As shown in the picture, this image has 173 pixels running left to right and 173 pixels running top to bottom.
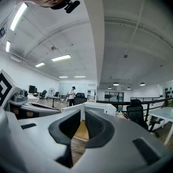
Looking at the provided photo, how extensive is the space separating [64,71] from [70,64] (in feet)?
4.33

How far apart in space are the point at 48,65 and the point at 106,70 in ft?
14.62

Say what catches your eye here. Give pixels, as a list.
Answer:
- microwave [99, 108]

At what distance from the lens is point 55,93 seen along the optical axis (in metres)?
4.83

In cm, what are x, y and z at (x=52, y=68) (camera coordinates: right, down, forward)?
(-292.3, -151.6, 378.1)

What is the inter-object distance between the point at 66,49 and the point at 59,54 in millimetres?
598

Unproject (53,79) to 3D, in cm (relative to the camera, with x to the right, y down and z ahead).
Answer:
(-352.9, -76.9, 481.6)

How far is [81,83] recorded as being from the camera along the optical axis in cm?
511.3

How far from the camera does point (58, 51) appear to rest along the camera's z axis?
2155mm

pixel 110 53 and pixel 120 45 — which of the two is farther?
pixel 110 53

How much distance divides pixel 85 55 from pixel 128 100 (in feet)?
17.02

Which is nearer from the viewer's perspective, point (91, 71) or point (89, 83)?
point (91, 71)

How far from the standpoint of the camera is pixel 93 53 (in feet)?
7.87

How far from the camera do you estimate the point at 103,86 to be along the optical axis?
4679 mm

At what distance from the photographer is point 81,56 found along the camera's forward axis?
2.65 metres

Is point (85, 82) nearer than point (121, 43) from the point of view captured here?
No

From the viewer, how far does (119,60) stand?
7.471ft

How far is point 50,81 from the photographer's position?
454.8 cm
